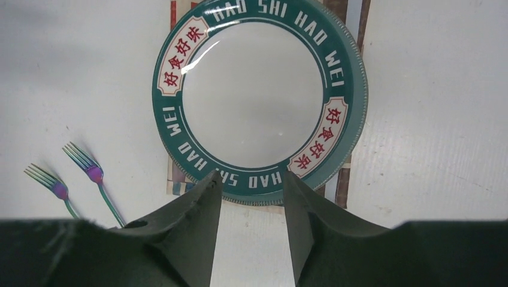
### how far do the fingers have to go forward to get to the plate at (251,101)
Report lengths in cm. Answer in JSON.
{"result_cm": 12.9}

### Gripper pointing at the plate at (251,101) with under 3.1 cm of offset from its axis? Answer in JSON.
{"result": false}

